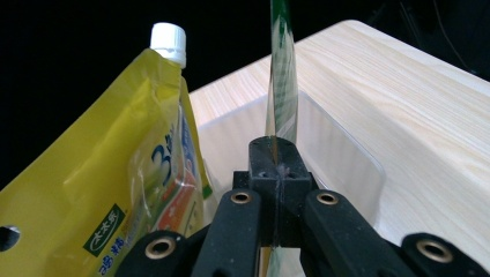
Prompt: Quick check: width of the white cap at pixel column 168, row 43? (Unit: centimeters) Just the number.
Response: 1.9

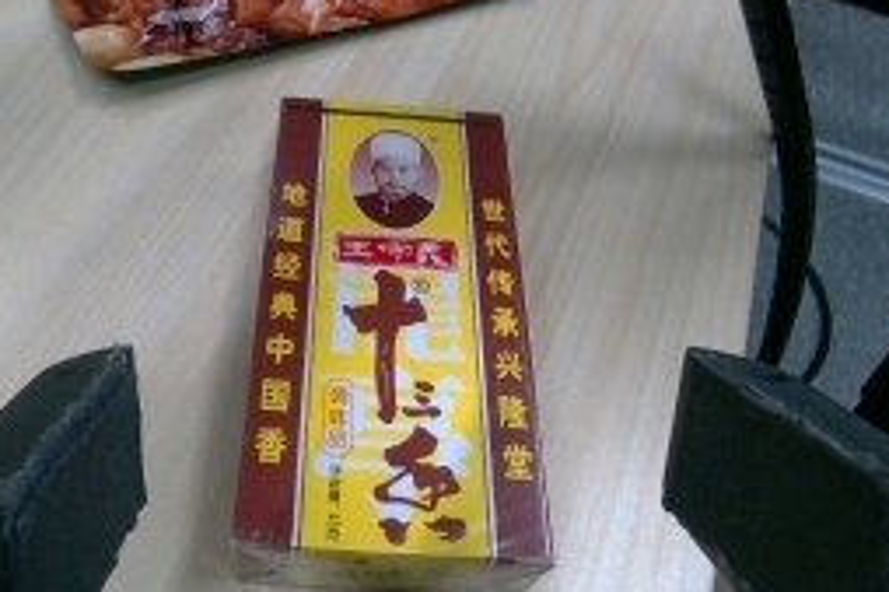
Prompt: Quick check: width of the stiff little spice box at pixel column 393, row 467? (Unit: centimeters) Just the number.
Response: 5.7

